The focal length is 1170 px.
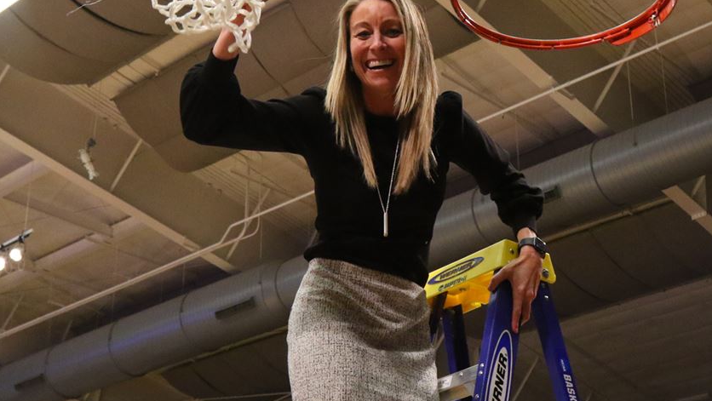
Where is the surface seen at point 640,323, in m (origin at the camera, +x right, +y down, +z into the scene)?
(3.86, 1.67, 15.78)

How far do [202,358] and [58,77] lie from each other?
8710 mm

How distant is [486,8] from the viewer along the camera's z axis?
9572 mm

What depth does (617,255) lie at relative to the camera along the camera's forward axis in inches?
512

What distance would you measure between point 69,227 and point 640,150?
26.5ft

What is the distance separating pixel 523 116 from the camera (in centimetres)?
1287

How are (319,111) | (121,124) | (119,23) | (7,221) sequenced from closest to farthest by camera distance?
(319,111) < (119,23) < (121,124) < (7,221)

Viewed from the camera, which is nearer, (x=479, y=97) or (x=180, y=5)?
(x=180, y=5)

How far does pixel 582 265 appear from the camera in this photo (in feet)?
43.4

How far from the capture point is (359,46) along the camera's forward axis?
233 centimetres

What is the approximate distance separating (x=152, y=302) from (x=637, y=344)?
23.4 ft

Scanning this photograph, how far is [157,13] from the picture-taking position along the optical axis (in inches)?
342

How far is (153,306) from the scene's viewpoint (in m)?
15.4

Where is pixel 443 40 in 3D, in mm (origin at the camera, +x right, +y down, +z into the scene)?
(749, -1374, 10020)

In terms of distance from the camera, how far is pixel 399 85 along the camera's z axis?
2327 millimetres

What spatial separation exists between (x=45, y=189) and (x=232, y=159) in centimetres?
258

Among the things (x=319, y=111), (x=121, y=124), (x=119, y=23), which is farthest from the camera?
(x=121, y=124)

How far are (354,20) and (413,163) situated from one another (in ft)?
1.02

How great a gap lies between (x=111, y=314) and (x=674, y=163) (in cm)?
1007

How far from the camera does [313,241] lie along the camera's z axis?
2.33m

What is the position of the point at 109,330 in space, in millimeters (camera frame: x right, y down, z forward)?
(-3247, 1718, 15549)

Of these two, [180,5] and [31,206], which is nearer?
[180,5]

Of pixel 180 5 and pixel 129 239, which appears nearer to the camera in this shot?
pixel 180 5
